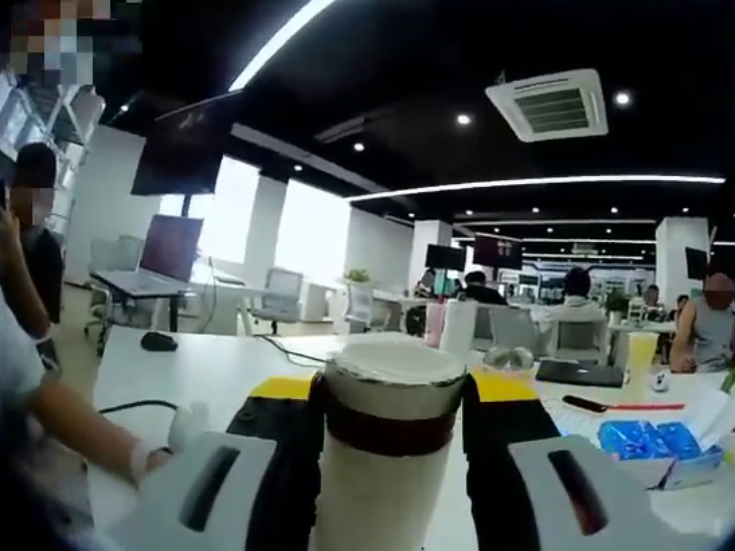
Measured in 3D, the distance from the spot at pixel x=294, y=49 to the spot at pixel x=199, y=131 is 215.2 cm.
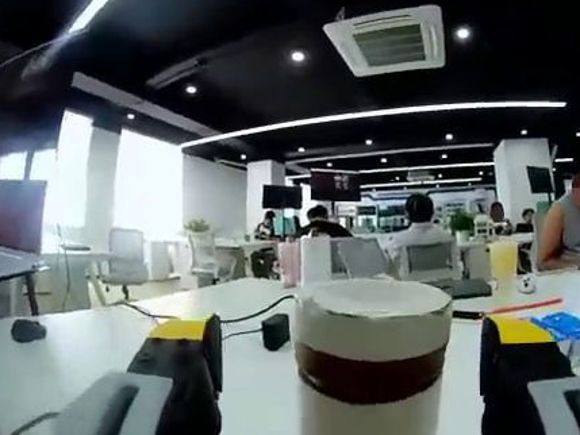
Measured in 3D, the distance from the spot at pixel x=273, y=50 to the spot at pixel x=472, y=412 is 337.8 cm.
